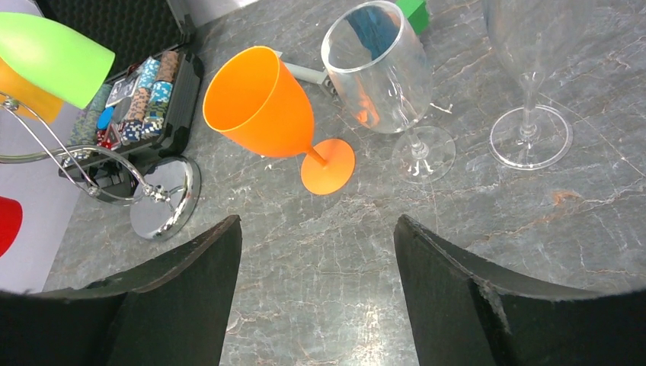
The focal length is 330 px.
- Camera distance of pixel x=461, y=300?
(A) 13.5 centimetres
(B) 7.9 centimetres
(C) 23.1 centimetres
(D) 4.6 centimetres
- B
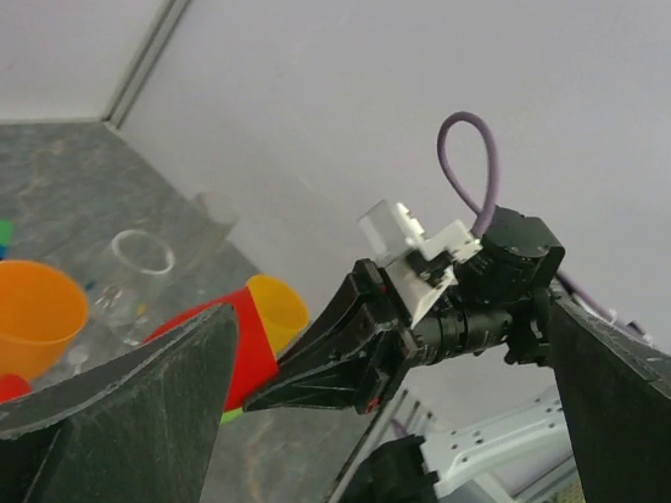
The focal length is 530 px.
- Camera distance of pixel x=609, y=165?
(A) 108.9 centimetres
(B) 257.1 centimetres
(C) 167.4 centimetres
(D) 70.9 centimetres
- D
